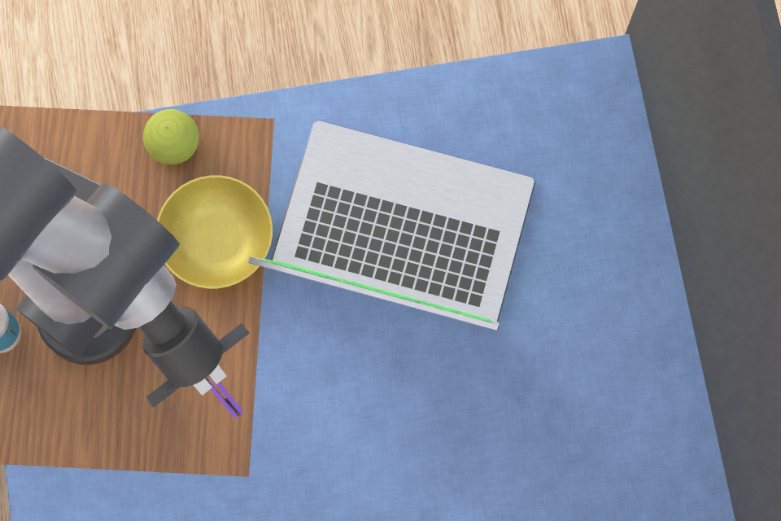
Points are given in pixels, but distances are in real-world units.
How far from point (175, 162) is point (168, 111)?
7.1 centimetres

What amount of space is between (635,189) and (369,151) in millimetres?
376

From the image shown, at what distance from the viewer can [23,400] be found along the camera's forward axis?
2113 millimetres

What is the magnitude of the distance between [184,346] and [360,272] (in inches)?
21.04

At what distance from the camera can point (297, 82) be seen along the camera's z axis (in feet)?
9.392

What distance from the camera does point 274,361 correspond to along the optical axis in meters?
2.127

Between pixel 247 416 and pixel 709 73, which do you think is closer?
pixel 709 73

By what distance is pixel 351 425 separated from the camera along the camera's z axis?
2.106 metres

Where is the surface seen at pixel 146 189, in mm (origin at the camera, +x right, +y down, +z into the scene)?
(-342, -99, 2185)

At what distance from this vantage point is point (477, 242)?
215.4 cm

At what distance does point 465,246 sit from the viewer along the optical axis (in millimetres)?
2152

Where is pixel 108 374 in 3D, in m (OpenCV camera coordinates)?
(-0.383, 0.155, 2.122)

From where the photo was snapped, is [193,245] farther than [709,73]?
Yes

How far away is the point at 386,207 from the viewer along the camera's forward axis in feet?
7.104

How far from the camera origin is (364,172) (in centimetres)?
217.9

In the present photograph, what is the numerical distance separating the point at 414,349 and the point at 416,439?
4.81 inches

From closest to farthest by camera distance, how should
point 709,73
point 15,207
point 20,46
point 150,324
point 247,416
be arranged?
1. point 15,207
2. point 150,324
3. point 709,73
4. point 247,416
5. point 20,46
